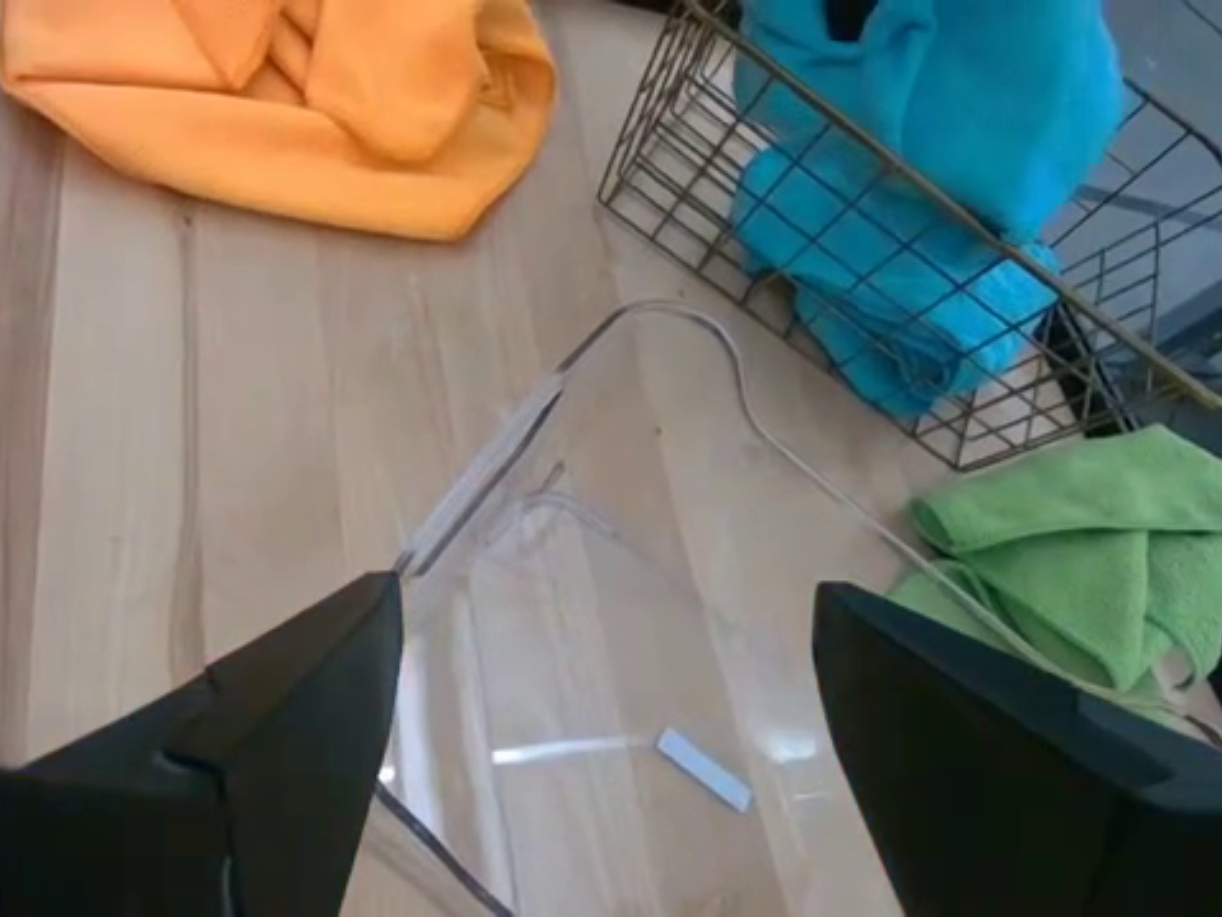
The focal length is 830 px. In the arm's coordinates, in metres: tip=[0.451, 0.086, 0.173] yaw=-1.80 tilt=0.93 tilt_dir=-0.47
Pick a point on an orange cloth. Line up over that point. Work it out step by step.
Orange cloth: pixel (347, 113)
Where the gripper would land: (393, 798)
Gap right in the picture: about -0.049 m
Gap up in the picture: about 0.265 m
Picture right, in the arm's axes = (cos(yaw), sin(yaw)) = (cos(-1.80), sin(-1.80)) = (-0.227, -0.974)
Picture up, in the arm's axes = (-sin(yaw), cos(yaw)) = (0.974, -0.227)
Move = gap right * picture right + gap up * picture up = -0.049 * (-0.227, -0.974) + 0.265 * (0.974, -0.227) = (0.269, -0.012) m
Goal = tip + move = (0.451, 0.086) + (0.269, -0.012) = (0.720, 0.074) m
Length of the move = sqrt(0.269^2 + (-0.012)^2) = 0.269 m
Lined up before moving (within 0.02 m)? 0.269 >= 0.02, so no
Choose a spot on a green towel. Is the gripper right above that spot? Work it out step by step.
Green towel: pixel (1106, 538)
Where the gripper would land: (393, 798)
Gap right in the picture: about 0.297 m
Gap up in the picture: about 0.114 m
Picture right, in the arm's axes = (cos(yaw), sin(yaw)) = (cos(-1.80), sin(-1.80)) = (-0.227, -0.974)
Picture up, in the arm's axes = (-sin(yaw), cos(yaw)) = (0.974, -0.227)
Move = gap right * picture right + gap up * picture up = 0.297 * (-0.227, -0.974) + 0.114 * (0.974, -0.227) = (0.044, -0.315) m
Goal = tip + move = (0.451, 0.086) + (0.044, -0.315) = (0.495, -0.229) m
Length of the move = sqrt(0.044^2 + (-0.315)^2) = 0.318 m
Lined up (within 0.02 m)? 0.318 >= 0.02, so no
